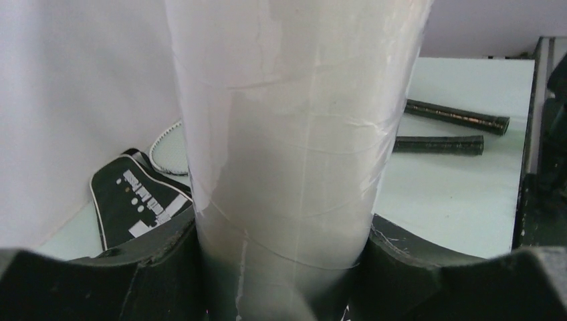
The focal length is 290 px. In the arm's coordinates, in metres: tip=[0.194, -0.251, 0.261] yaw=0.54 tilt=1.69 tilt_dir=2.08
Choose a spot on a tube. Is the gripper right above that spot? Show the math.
Tube: at (294, 66)
Going straight down, the gripper lands: below the picture
Error right in the picture ≈ 0.029 m
Error up in the picture ≈ -0.043 m (measured parallel to the ground, though from here the point appears above the landing spot)
Picture right, in the arm's axes = (cos(yaw), sin(yaw)) = (cos(0.54), sin(0.54)) = (0.858, 0.514)
Picture up, in the arm's axes = (-sin(yaw), cos(yaw)) = (-0.514, 0.858)
Move = error right * picture right + error up * picture up = 0.029 * (0.858, 0.514) + (-0.043) * (-0.514, 0.858) = (0.047, -0.022) m
Goal = tip + move = (0.194, -0.251) + (0.047, -0.022) = (0.241, -0.273) m
Distance to move = sqrt(0.047^2 + (-0.022)^2) = 0.052 m
Lined up (within 0.02 m)? 0.052 >= 0.02, so no
